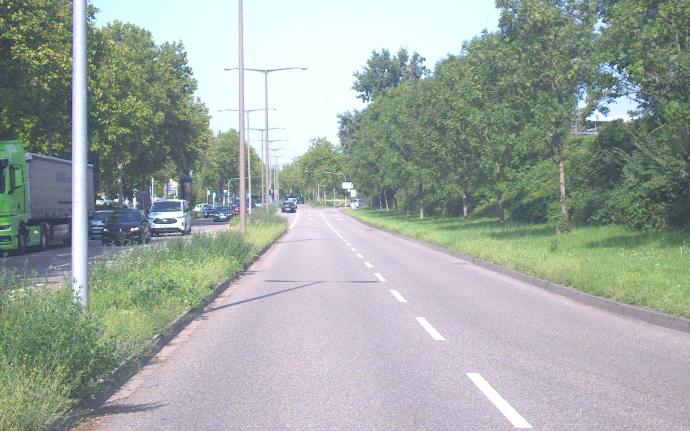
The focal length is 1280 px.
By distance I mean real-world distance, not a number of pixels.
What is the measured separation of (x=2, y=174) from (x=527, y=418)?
36.3 metres

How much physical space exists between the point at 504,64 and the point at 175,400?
34.7 m

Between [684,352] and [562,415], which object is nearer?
[562,415]

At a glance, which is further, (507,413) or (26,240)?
(26,240)

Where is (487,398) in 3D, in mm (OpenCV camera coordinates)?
(1202, 1541, 10855)

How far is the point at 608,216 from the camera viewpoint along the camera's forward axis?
49069 millimetres

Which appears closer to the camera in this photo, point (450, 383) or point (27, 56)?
point (450, 383)

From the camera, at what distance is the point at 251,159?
154 feet

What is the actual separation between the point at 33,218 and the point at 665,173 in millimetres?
20862

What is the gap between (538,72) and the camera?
43134 millimetres

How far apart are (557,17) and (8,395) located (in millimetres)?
36521

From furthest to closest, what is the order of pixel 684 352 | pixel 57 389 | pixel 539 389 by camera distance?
1. pixel 684 352
2. pixel 539 389
3. pixel 57 389

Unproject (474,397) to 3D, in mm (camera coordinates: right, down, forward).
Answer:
(1094, 1534, 10867)

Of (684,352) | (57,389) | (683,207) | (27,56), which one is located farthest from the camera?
(27,56)

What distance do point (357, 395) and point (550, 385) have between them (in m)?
1.94

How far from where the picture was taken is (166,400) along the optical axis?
10.6 metres

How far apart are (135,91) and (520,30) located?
114ft

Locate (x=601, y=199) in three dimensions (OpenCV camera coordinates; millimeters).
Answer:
(11122, -679, 55739)

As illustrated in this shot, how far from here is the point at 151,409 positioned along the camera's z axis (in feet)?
33.0

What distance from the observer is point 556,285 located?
983 inches

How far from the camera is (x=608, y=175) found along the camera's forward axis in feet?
197

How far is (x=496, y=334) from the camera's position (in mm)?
16630

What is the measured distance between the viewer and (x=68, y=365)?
8.71m
